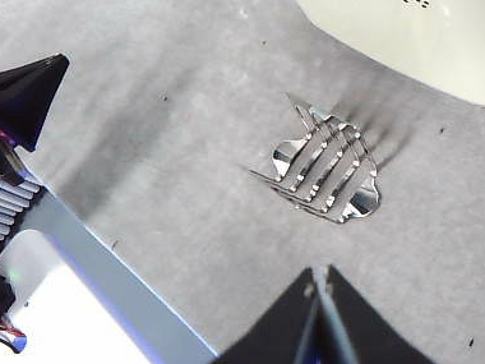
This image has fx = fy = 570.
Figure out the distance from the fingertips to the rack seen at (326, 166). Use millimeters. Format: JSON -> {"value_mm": 374}
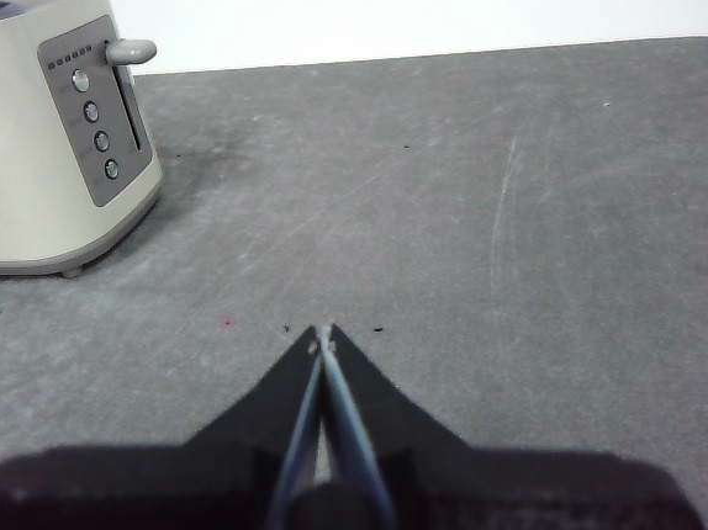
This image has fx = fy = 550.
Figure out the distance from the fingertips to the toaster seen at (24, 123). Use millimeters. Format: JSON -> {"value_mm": 284}
